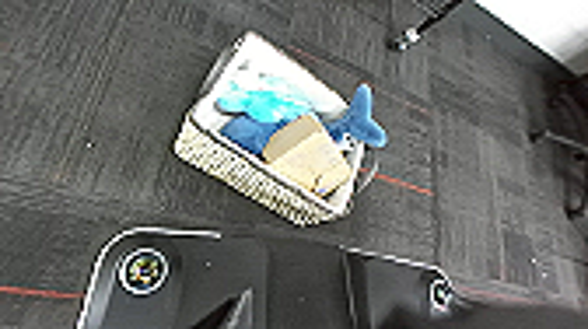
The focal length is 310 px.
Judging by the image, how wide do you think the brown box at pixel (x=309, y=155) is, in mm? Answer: Maybe 118mm.
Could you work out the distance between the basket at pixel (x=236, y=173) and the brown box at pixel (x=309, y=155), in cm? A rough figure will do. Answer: Looks like 16cm.
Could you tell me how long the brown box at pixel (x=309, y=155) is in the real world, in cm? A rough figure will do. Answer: around 20cm
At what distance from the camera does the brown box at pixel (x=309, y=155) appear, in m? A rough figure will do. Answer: The brown box at pixel (x=309, y=155) sits about 0.66m away.
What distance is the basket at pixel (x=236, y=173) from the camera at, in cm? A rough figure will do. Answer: The basket at pixel (x=236, y=173) sits about 68cm away.
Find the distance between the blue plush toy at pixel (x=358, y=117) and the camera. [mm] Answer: I'd estimate 739mm.
